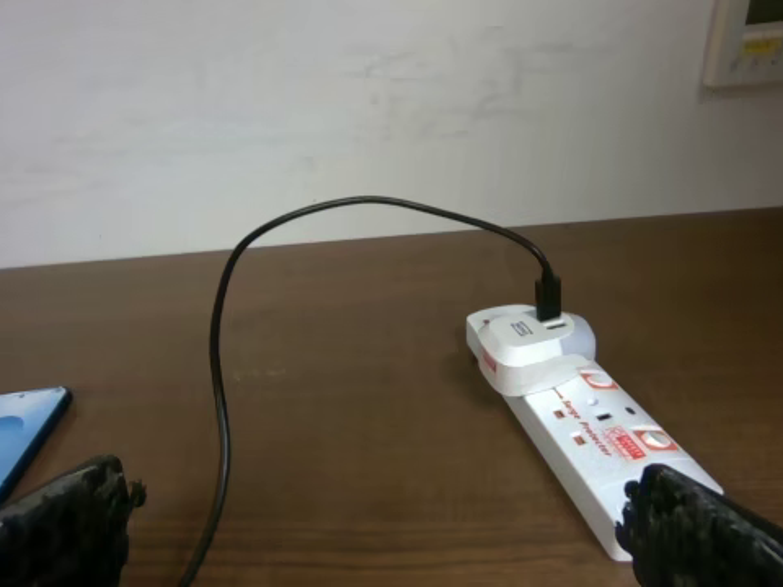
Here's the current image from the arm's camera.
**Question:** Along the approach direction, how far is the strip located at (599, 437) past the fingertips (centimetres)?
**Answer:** about 15.8 cm

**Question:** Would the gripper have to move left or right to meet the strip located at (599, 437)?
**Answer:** right

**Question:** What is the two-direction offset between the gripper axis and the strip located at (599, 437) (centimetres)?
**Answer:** 11.5 cm to the right and 12.0 cm down

